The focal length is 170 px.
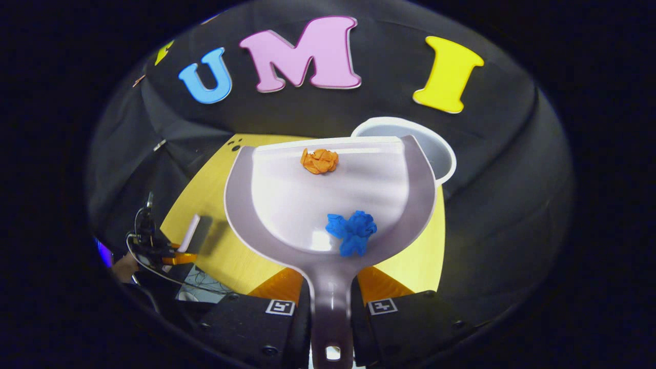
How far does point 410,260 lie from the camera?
1.097 feet

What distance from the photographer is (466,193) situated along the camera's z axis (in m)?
0.55

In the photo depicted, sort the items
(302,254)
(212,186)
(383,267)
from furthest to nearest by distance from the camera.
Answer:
(212,186), (383,267), (302,254)

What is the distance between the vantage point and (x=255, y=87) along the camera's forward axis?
1.374 feet

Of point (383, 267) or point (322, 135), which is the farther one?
point (322, 135)

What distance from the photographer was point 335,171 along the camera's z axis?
18.2 cm

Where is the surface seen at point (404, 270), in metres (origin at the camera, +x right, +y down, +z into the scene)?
(0.182, 0.225, 0.322)

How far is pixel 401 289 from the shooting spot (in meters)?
0.08

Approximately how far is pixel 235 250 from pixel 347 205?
0.41 m

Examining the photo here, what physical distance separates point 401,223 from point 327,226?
0.07 m

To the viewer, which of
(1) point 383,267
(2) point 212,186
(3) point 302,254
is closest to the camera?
(3) point 302,254

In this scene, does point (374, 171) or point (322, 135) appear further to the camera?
point (322, 135)

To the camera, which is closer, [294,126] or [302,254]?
[302,254]

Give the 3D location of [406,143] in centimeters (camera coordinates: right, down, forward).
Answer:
(9.2, -6.1, 17.4)

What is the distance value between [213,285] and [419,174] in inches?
23.18

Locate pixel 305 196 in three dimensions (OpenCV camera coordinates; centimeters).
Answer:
(-2.5, 1.0, 17.6)

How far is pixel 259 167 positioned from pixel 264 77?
1.408 ft

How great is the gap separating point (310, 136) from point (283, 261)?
0.61 m

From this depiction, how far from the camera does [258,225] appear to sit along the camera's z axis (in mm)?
156

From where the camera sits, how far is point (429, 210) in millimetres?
119

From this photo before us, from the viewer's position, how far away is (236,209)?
0.14 meters

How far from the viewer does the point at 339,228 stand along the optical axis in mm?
156

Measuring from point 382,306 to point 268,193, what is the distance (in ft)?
0.54
